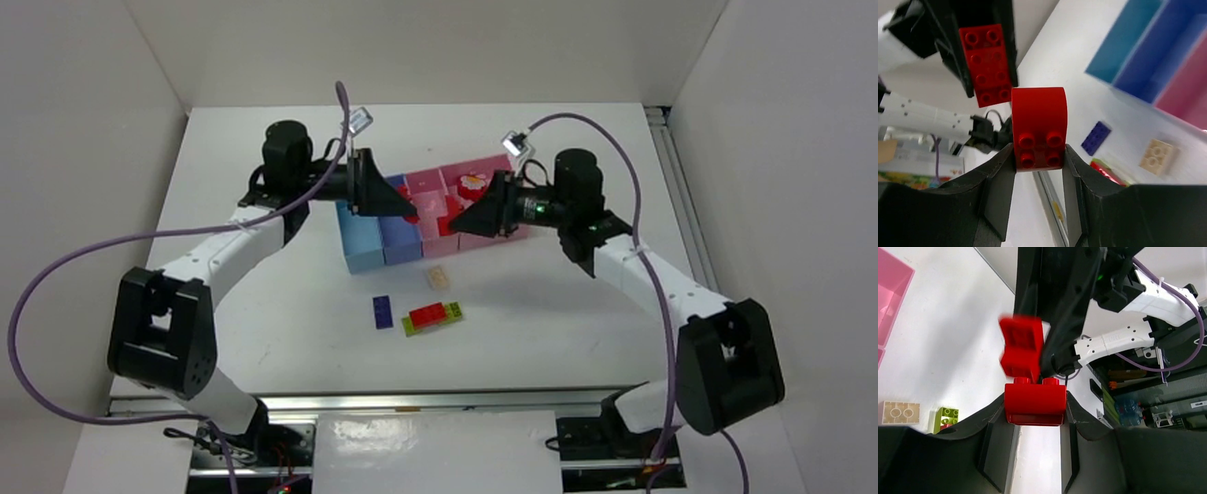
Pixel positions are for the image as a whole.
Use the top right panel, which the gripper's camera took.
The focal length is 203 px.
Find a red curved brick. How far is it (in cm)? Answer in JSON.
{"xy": [1038, 128], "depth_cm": 11.9}
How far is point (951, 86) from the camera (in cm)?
74.9
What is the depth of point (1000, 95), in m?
0.164
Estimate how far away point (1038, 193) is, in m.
0.471
